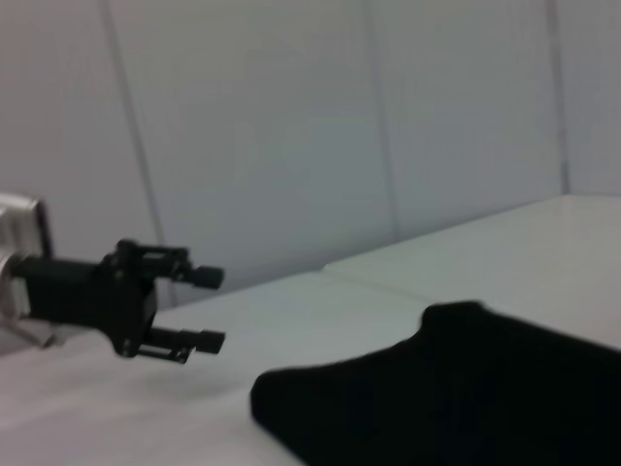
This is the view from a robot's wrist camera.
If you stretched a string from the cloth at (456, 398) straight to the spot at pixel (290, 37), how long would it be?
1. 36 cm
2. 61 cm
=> 2.
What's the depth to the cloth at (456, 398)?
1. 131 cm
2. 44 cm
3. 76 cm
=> 2.
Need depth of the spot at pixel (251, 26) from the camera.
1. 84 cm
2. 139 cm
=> 1.
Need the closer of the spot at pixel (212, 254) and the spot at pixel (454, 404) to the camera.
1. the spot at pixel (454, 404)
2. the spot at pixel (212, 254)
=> 1.
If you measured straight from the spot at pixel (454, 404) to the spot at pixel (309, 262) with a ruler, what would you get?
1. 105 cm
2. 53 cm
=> 2.
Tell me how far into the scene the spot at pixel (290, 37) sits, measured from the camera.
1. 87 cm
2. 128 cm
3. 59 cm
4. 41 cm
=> 1.
